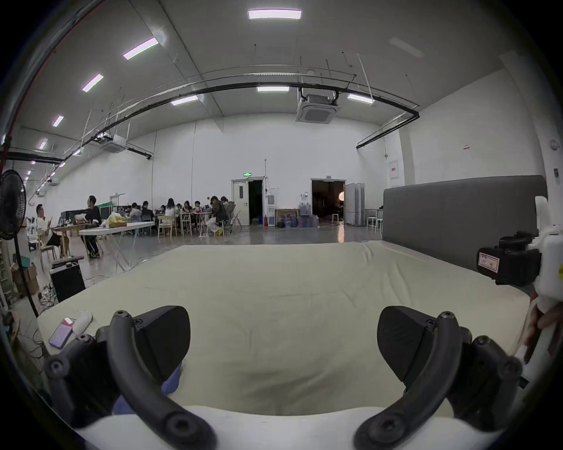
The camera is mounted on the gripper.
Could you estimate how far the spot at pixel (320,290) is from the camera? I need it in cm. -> 61.6 centimetres.
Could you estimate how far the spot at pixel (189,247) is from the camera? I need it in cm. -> 134.3 centimetres.
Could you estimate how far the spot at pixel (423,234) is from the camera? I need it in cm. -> 90.8 centimetres.
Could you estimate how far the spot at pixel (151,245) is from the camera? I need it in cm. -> 348.8 centimetres.
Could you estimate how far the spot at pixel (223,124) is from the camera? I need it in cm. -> 651.6 centimetres.
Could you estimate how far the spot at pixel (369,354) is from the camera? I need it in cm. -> 27.2 centimetres.
